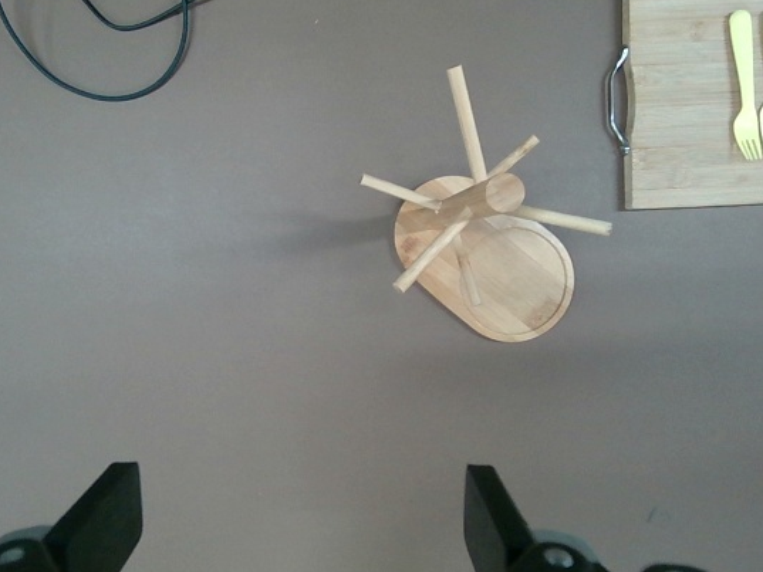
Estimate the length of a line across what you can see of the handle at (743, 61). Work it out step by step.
Real size ≈ 10.1 cm
Edges: (739, 10), (747, 106)
Apparent size = √((747 - 739)² + (106 - 10)²) = 96 px
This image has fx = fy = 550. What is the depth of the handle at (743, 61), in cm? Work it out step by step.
Distance from the camera = focal length × real size / apparent size = 550 × 10.1 / 96 = 57.9 cm
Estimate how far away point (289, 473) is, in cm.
64.4
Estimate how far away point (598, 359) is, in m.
0.630
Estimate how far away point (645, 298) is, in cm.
62.4
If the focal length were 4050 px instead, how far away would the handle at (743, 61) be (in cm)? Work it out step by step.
Distance from the camera = focal length × real size / apparent size = 4050 × 10.1 / 96 = 426.1 cm
